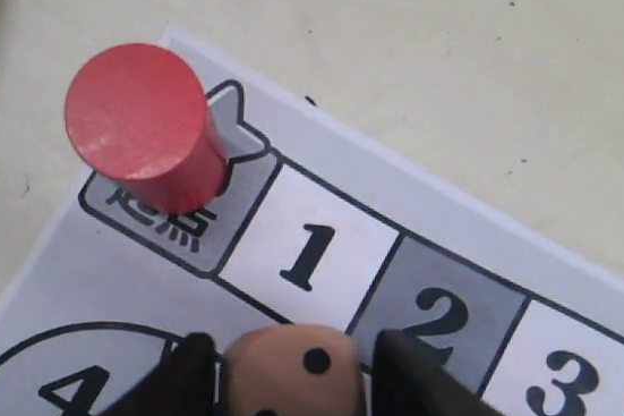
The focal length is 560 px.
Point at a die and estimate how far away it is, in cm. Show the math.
Position in the image: (291, 379)
Endpoints: (218, 402), (364, 395)
Apparent size = sqrt((364 - 218)^2 + (402 - 395)^2) = 146 px
True size: about 3.0 cm
Distance from the camera = focal length * true size / apparent size = 560 * 3.0 / 146 = 11.5 cm
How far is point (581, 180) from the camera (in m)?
0.190
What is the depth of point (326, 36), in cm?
19.3
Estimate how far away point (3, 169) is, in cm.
18.8
